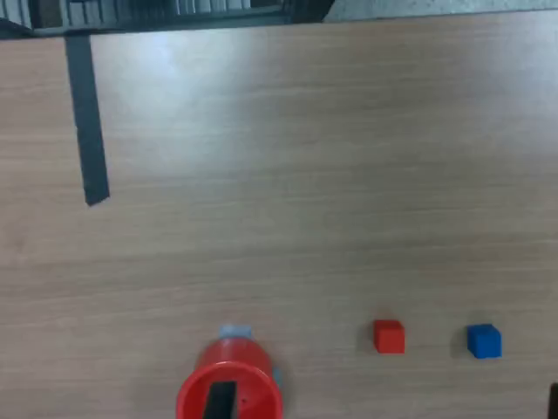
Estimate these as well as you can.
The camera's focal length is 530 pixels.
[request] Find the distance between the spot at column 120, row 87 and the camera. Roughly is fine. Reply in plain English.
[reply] About 0.50 m.
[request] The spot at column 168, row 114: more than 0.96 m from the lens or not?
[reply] Nope
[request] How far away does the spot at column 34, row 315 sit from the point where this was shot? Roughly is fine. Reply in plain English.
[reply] 0.53 m from the camera.
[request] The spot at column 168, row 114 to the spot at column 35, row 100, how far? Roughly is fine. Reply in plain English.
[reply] ~0.12 m
